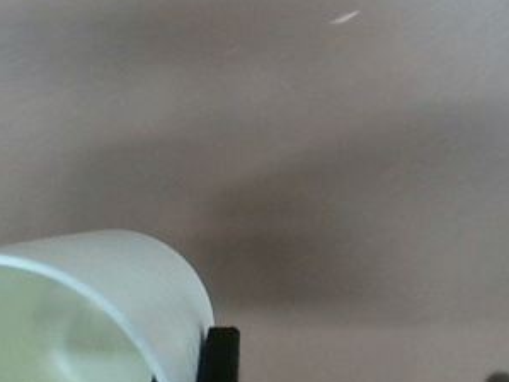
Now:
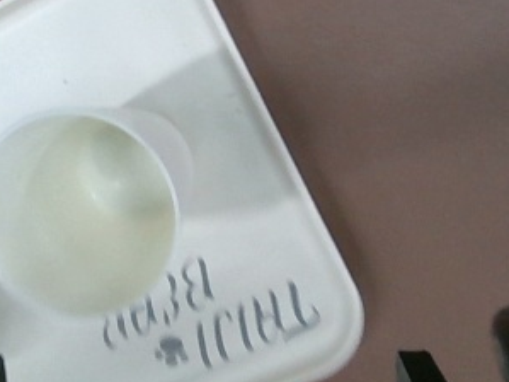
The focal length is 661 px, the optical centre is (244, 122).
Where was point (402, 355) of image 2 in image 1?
on the gripper
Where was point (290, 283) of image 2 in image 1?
out of view
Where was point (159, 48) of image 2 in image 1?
out of view
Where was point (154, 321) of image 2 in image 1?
out of view
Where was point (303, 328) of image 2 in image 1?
out of view
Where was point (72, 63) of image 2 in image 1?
out of view
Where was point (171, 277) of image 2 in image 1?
out of view
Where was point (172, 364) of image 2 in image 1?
out of view
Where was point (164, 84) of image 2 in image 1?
out of view
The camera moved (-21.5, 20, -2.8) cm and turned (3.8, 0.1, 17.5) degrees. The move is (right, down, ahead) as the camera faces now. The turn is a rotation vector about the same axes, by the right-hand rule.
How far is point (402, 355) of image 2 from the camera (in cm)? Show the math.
Match in image 1: it moves with the camera, so can't triangulate
Estimated depth ≈ 14.5 cm
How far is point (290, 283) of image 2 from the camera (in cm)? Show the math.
Match in image 1: out of view, so can't triangulate
Estimated depth ≈ 31.3 cm
